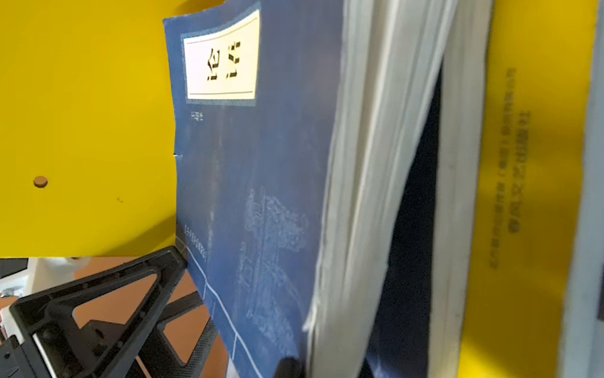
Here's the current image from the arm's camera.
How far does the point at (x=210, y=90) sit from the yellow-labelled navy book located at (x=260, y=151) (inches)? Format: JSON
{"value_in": 2.5}
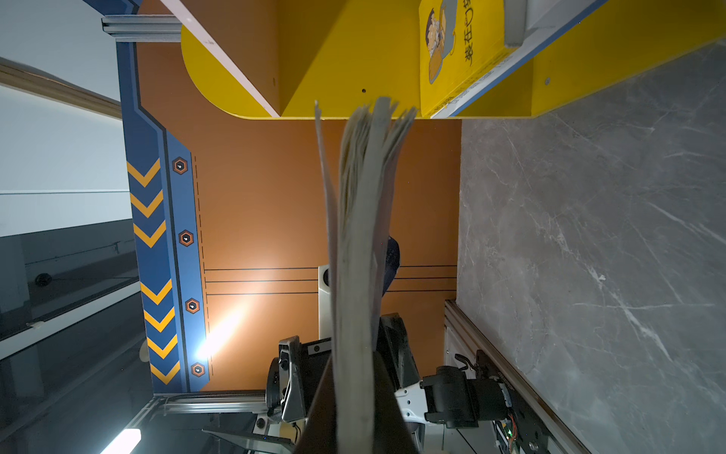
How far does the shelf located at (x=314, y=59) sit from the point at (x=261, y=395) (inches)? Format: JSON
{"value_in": 35.0}
